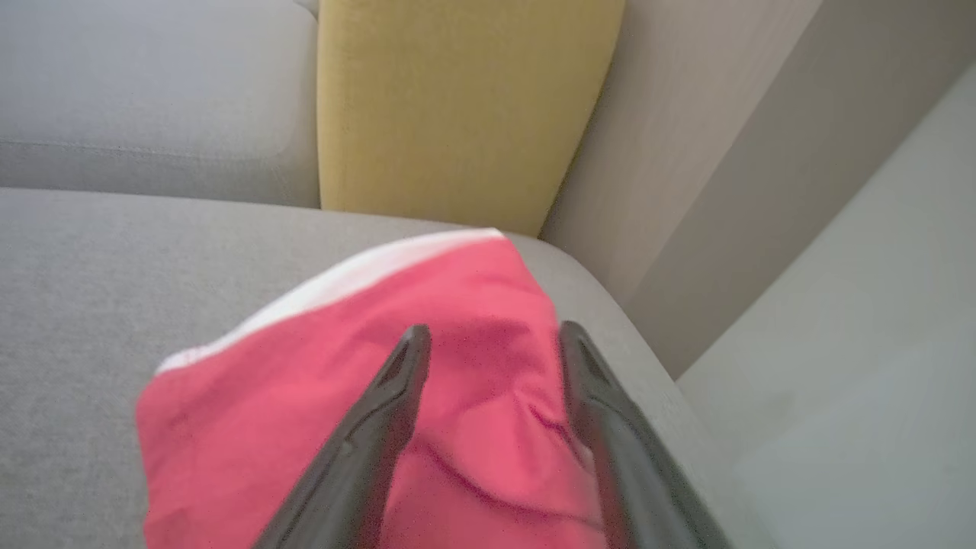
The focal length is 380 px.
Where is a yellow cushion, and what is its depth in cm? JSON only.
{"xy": [457, 107], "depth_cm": 39.0}
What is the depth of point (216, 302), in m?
0.226
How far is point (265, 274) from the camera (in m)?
0.257
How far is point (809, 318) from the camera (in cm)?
45.3
